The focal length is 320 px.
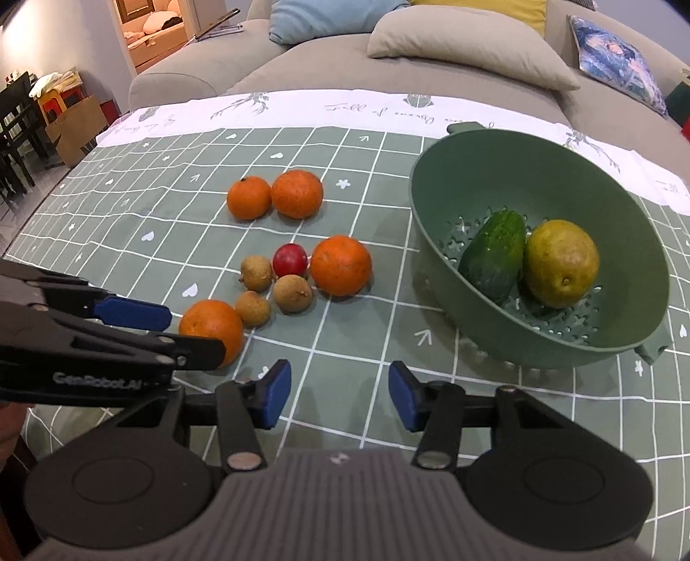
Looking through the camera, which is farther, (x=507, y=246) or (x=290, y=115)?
(x=290, y=115)

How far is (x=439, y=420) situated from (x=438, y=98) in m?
0.504

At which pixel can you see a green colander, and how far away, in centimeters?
(436, 203), 22.6 centimeters

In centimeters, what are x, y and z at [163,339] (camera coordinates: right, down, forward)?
(-8.1, 2.2, 13.2)

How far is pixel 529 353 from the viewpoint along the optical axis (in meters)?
0.140

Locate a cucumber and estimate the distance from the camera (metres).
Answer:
(494, 255), 0.156 metres

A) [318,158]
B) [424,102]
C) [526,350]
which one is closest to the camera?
[526,350]

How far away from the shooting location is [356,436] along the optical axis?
178 mm

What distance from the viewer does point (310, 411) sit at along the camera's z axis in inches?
7.46

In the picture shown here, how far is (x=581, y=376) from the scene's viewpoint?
178 mm

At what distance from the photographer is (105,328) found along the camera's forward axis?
4.30 inches

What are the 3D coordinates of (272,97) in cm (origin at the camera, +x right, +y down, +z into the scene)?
(-11.5, -33.0, 47.4)

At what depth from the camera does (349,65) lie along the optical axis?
1.750 feet

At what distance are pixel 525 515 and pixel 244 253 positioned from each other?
0.865ft

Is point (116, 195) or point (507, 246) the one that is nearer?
point (507, 246)

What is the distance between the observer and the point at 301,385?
0.656 ft

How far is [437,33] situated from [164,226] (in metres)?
0.603

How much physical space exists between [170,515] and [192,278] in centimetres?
24.5

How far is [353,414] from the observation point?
0.612 feet
